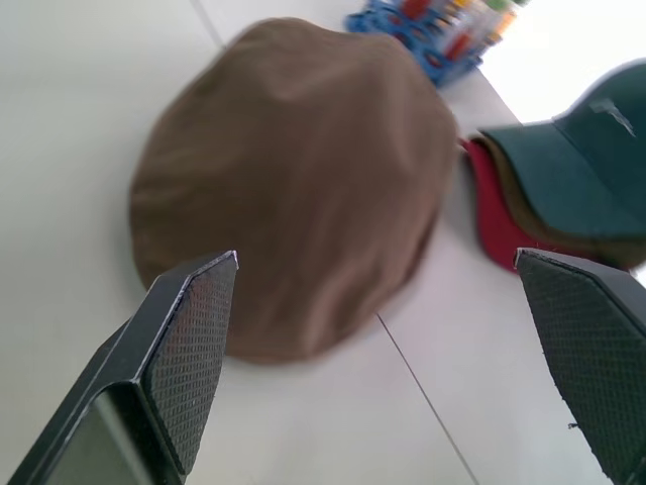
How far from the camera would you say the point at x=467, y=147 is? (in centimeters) 41.2 centimeters
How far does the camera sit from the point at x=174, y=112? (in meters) 0.251 meters
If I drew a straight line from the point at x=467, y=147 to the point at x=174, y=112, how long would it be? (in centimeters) 29.4 centimeters
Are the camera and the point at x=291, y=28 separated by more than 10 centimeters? Yes
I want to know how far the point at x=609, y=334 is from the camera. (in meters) 0.067 meters
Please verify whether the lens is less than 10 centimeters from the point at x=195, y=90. No
